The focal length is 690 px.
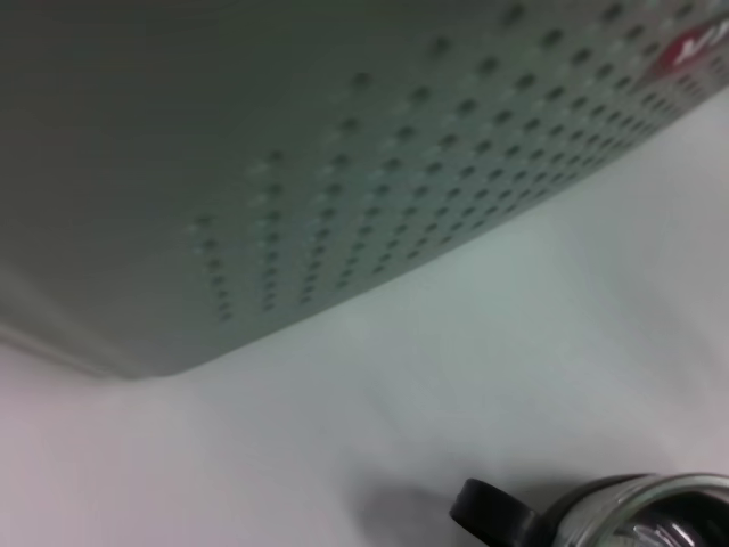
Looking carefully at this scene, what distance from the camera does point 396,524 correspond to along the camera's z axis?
0.202m

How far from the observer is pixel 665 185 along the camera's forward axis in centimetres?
24.5

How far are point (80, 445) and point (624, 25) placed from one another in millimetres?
172

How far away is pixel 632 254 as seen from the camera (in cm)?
23.6

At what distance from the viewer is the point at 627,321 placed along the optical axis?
22.9cm

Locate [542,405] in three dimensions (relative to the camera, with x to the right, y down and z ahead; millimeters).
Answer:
(58, 40, 217)

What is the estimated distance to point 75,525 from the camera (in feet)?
0.627

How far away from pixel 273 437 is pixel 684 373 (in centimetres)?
13.3

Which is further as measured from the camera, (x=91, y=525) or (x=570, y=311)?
(x=570, y=311)

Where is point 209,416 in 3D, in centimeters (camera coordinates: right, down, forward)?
(-4.3, 4.0, 20.3)

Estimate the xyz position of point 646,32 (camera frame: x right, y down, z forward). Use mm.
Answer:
(49, -41, 118)

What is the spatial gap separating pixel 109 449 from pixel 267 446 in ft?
0.144

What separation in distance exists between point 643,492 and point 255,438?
0.345 ft

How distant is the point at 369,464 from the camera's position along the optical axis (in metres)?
0.205

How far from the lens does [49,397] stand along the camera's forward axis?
0.200 m

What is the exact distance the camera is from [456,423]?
0.696 feet

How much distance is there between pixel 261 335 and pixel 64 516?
72mm

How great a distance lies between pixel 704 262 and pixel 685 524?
88mm

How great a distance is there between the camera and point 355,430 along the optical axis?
20.8cm
